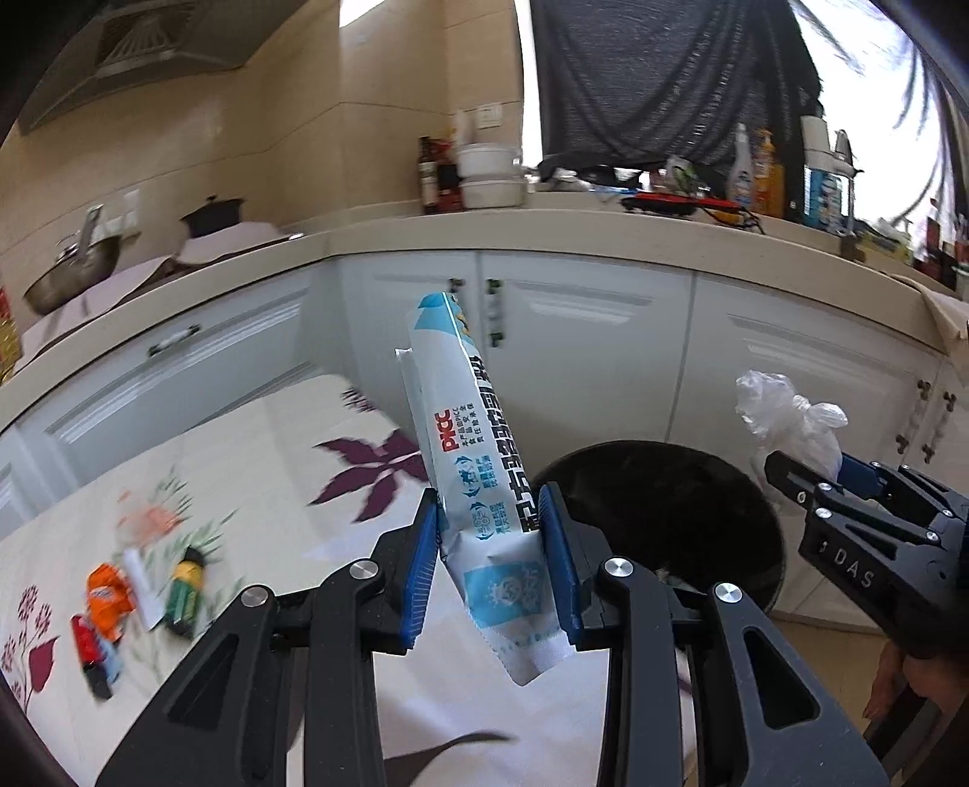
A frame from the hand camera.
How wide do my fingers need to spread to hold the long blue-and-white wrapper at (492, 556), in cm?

2.8 cm

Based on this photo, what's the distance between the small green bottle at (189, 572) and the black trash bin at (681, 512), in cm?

49.6 cm

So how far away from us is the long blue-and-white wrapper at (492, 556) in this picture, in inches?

4.0 in

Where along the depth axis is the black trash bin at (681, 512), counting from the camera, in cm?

40.2 cm

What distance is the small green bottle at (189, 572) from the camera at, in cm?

17.0 cm

